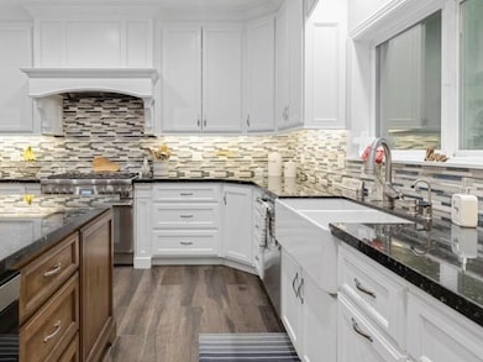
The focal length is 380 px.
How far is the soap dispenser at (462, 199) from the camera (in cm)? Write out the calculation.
Edges: (464, 177), (464, 227)
True span ≈ 18.6 cm
Span in the image = 227 - 177 = 50 px
Distance = focal length × true span / span in the image = 380 × 18.6 / 50 = 141.4 cm
